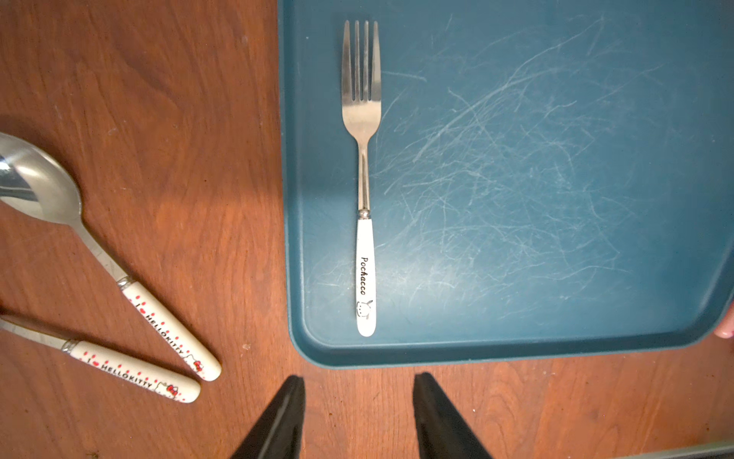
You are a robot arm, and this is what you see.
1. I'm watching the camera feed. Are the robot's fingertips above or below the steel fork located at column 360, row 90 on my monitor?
Below.
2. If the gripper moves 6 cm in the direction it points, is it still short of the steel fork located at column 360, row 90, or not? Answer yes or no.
Yes.
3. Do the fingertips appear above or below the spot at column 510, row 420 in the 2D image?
Above.
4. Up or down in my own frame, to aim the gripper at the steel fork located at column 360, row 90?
Up.
